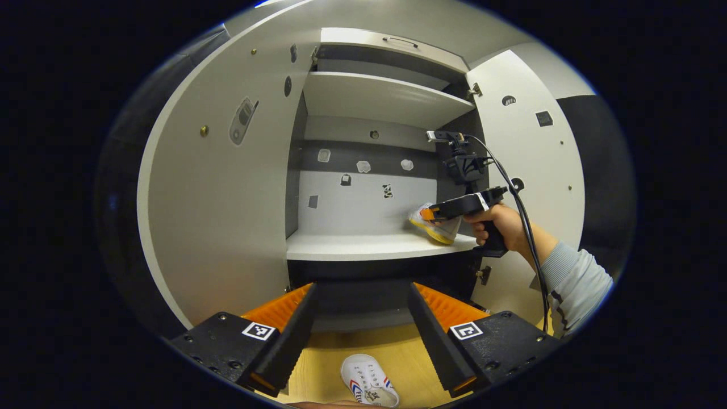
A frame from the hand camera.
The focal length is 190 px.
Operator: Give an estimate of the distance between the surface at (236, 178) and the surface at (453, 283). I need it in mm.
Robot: Close to 637 millimeters.
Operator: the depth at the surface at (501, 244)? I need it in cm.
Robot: Depth: 25.6 centimeters.
